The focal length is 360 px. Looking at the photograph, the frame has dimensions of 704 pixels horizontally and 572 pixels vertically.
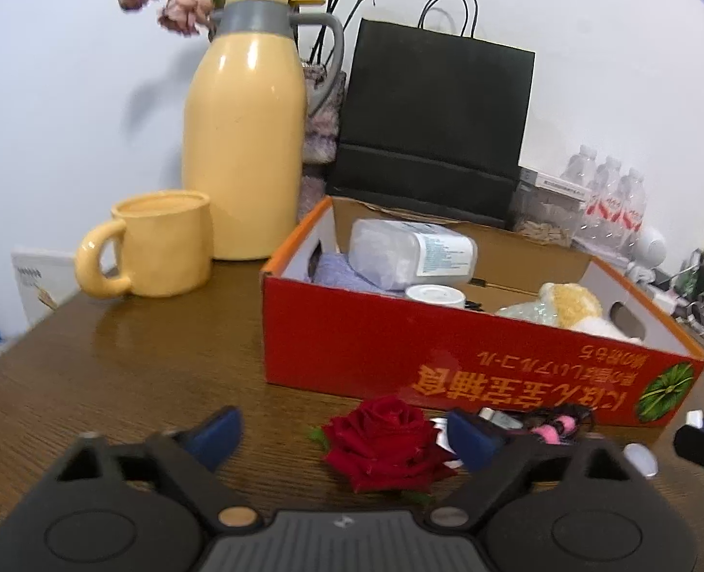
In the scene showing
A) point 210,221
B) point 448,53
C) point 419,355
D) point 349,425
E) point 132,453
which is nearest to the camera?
point 132,453

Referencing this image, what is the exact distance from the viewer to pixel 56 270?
2.369 ft

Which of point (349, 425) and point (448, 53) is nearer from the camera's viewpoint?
point (349, 425)

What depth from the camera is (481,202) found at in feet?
1.597

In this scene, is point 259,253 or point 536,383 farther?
point 259,253

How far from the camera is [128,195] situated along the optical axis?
0.642 m

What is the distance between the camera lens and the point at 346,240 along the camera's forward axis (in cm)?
39.7

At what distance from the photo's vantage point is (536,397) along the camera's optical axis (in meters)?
0.191

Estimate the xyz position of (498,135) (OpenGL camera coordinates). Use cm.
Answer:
(20.3, 21.5, -44.6)

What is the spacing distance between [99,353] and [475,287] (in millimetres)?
373

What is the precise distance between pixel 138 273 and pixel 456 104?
1.443 feet

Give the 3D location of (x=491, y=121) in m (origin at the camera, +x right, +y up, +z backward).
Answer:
(0.193, 0.234, -0.440)

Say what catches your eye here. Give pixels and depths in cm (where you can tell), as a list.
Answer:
- red rose [386, 441]: 13.9 cm
- yellow thermos [244, 136]: 32.6 cm
- clear bottle [412, 260]
- box [441, 358]: 18.5 cm

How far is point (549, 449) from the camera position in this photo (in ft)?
0.267

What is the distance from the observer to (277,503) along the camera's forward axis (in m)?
0.136

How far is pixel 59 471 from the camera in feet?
0.190

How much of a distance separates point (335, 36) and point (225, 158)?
178 millimetres

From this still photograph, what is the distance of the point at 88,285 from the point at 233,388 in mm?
156
